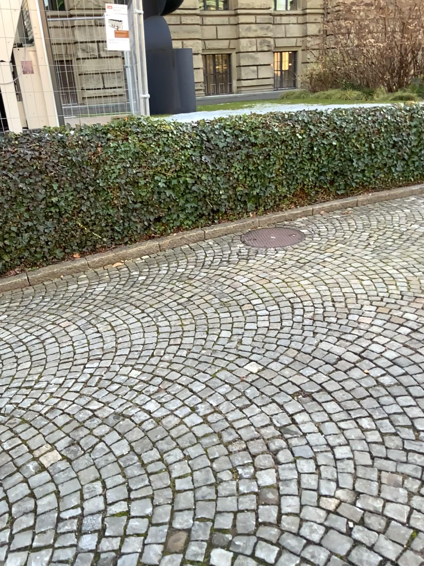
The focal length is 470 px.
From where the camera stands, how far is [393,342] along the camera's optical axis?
3193 millimetres

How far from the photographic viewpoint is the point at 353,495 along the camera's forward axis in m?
2.03

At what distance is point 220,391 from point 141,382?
1.77 feet

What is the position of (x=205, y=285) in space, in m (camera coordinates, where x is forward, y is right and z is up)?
(4.39, -0.05, -0.08)

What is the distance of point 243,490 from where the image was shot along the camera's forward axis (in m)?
2.10

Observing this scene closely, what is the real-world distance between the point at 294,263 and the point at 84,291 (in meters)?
2.10

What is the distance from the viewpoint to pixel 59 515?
2.08 meters

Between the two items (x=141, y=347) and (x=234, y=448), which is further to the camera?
(x=141, y=347)

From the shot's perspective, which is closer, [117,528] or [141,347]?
[117,528]

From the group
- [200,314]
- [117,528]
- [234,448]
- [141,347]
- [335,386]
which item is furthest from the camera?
[200,314]

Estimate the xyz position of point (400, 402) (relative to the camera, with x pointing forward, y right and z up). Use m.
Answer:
(2.62, 1.06, -0.70)

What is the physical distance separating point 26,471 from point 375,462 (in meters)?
1.74

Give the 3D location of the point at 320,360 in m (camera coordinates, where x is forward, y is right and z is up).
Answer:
(3.08, 0.72, -0.55)

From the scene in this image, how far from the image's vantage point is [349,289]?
401cm

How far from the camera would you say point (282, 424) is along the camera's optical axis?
252 cm

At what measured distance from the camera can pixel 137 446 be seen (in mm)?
2467

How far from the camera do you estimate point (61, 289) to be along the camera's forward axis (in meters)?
4.66

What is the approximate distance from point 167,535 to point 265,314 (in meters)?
2.09

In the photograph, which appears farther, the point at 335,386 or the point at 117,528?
the point at 335,386

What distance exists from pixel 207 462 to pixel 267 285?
2.19 metres

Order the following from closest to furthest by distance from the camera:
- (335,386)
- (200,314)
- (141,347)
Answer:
(335,386)
(141,347)
(200,314)

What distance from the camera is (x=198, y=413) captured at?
269 centimetres

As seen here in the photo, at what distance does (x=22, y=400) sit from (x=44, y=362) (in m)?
0.44
